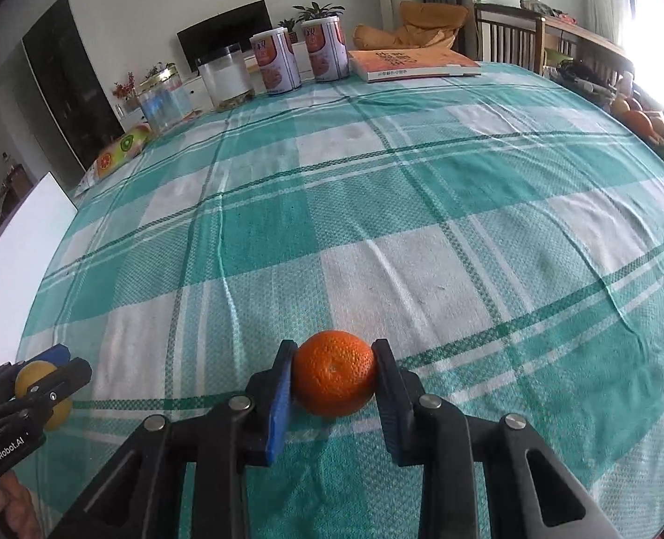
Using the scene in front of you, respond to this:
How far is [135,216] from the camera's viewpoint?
25.8cm

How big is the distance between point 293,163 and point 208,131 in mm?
230

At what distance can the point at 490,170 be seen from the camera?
0.192m

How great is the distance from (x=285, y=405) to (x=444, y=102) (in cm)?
35.3

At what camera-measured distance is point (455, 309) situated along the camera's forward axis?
0.130 metres

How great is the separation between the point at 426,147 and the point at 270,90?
333 mm

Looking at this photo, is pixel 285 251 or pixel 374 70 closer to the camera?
pixel 285 251

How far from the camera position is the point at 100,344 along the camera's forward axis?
158 mm

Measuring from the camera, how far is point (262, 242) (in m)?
0.186

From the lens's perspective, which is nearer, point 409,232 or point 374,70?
point 409,232

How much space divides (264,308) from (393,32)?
2289 mm

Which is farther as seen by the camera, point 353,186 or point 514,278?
point 353,186

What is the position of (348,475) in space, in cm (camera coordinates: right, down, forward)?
(0.6, 8.2, 9.2)

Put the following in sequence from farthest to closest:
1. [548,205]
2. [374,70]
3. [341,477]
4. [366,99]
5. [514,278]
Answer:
[374,70]
[366,99]
[548,205]
[514,278]
[341,477]

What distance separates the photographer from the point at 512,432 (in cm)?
5.6

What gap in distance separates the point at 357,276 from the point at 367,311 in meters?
0.022

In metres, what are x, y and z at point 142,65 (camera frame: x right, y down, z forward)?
(-1.858, -2.020, 1.813)

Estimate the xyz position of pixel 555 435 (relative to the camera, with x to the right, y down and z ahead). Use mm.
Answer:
(97, 71, 79)

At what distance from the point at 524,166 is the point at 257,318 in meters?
0.234

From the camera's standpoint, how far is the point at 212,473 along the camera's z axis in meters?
0.048

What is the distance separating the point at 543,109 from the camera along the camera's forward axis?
0.851 ft

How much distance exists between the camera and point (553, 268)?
0.424 ft

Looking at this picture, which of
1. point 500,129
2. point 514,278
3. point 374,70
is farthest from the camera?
point 374,70
